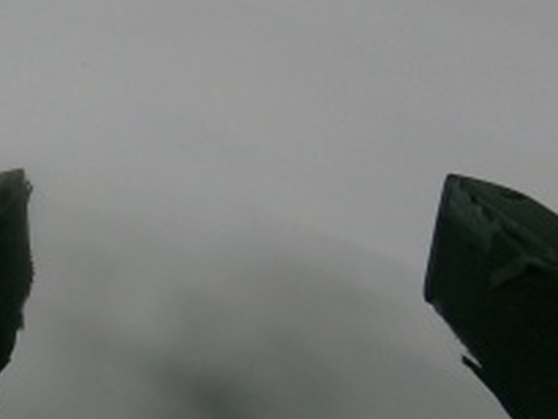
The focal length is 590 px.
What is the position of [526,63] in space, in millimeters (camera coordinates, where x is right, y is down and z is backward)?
(87, -52, -228)

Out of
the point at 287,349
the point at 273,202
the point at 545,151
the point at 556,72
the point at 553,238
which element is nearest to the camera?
the point at 553,238

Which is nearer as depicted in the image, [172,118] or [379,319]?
[379,319]

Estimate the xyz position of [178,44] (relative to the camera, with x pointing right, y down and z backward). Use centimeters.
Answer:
(-3.6, -5.9, -20.5)

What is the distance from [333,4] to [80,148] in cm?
11.6

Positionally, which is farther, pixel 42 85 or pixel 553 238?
pixel 42 85

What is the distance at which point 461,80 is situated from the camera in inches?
8.58

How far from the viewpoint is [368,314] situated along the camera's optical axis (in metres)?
0.161

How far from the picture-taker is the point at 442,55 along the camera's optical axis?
8.81 inches

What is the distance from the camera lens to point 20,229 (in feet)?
0.289

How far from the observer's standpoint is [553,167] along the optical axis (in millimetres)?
202

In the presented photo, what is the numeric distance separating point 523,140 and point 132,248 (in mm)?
131

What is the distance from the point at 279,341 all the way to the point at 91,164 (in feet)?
0.245

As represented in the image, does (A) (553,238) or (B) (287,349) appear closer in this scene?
(A) (553,238)

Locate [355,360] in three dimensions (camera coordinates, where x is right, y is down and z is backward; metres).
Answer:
(0.018, 0.037, -0.153)

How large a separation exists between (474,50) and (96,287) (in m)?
0.161

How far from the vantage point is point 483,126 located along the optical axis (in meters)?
0.207

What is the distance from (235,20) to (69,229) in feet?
0.345

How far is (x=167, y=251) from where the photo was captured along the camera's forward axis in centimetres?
16.0

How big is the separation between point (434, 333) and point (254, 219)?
55 mm

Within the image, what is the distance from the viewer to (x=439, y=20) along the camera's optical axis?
0.771ft

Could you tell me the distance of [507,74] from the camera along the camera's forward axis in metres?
0.224

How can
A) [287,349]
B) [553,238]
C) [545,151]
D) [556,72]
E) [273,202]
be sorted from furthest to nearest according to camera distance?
[556,72] → [545,151] → [273,202] → [287,349] → [553,238]
